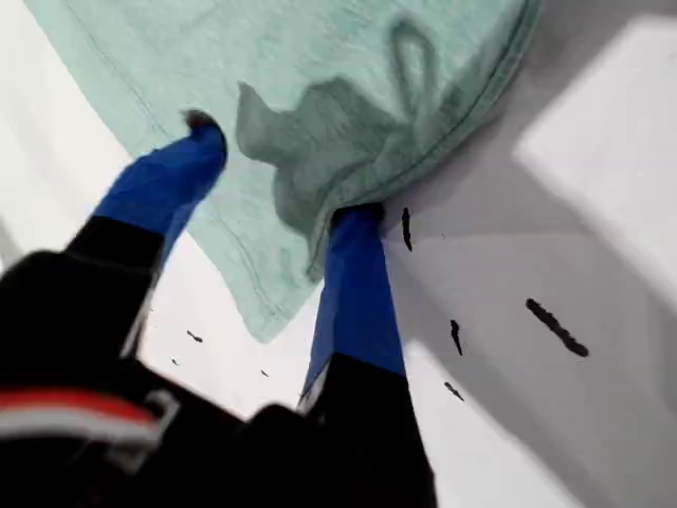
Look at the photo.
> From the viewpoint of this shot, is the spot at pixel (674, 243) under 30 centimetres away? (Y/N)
Y
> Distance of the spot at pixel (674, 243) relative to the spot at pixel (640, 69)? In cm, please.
3.9 centimetres
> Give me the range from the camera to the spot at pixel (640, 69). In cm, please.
10.6 centimetres
